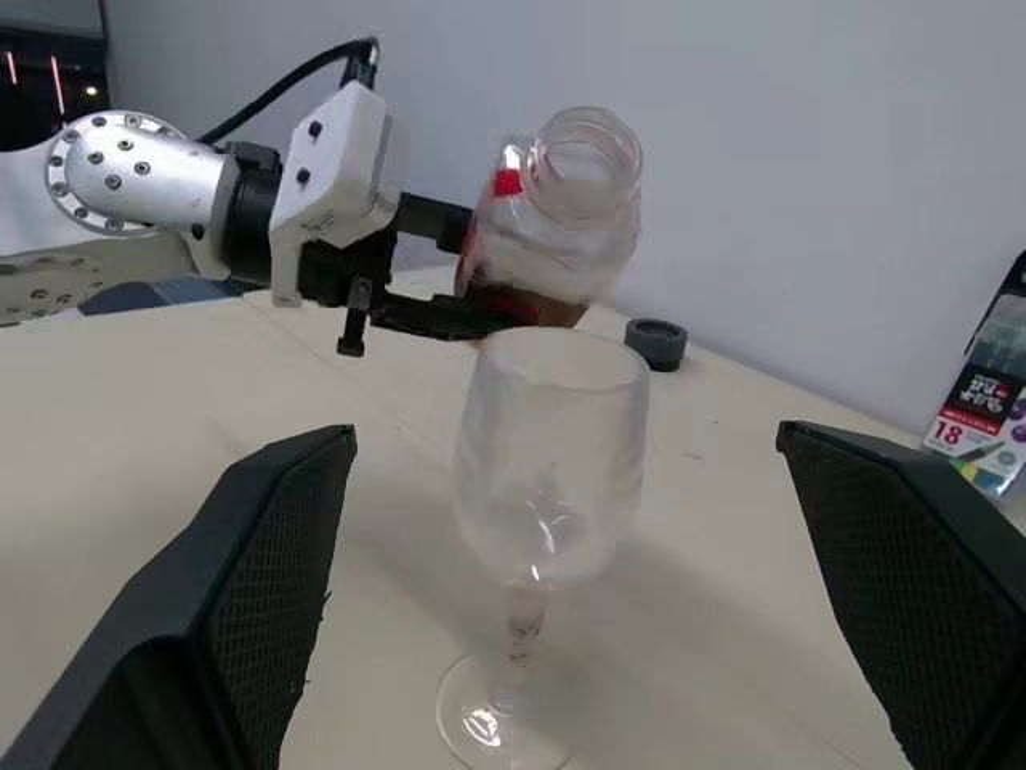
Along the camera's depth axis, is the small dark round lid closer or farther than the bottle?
Farther.
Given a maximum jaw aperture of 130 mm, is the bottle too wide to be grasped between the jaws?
No.
